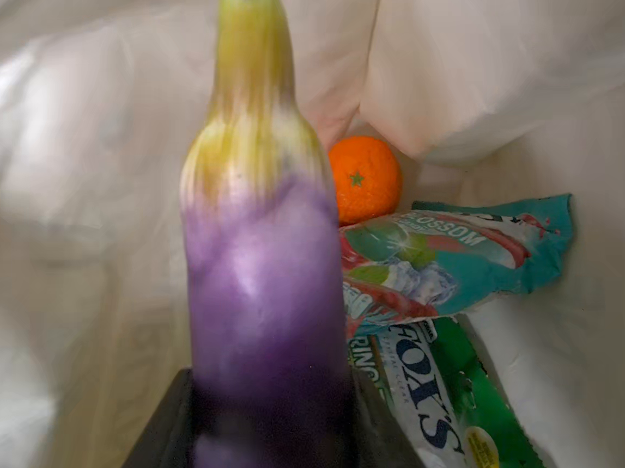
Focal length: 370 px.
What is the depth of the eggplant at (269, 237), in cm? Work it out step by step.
Physical size: about 3.2 cm
Endpoints: (184, 241), (338, 234)
Apparent size = sqrt((338 - 184)^2 + (241 - 234)^2) = 154 px
Depth = focal length * physical size / apparent size = 370 * 3.2 / 154 = 7.7 cm
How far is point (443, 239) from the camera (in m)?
0.185
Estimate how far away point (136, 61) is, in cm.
10.4
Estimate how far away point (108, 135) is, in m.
0.111
